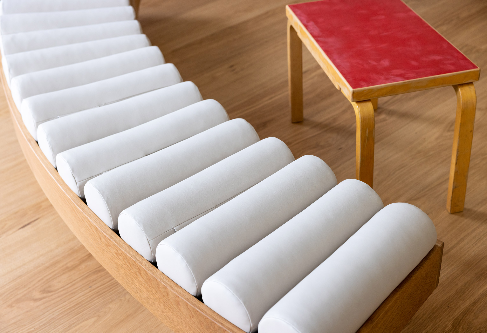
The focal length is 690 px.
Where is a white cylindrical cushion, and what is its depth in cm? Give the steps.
Position in the image: (241, 222)
Endpoints: (162, 272), (328, 167)
Apparent size = √((328 - 162)² + (272 - 167)²) = 196 px
Physical size ≈ 45.4 cm
Distance from the camera = focal length · physical size / apparent size = 690 · 45.4 / 196 = 159.8 cm
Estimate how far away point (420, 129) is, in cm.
249.0
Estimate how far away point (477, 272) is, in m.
1.933
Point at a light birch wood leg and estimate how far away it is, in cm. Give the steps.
Position in the image: (461, 146)
Endpoints: (454, 212), (468, 83)
Apparent size = √((468 - 454)² + (212 - 83)²) = 130 px
Physical size ≈ 37.8 cm
Distance from the camera = focal length · physical size / apparent size = 690 · 37.8 / 130 = 200.6 cm
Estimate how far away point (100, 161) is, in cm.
178.7
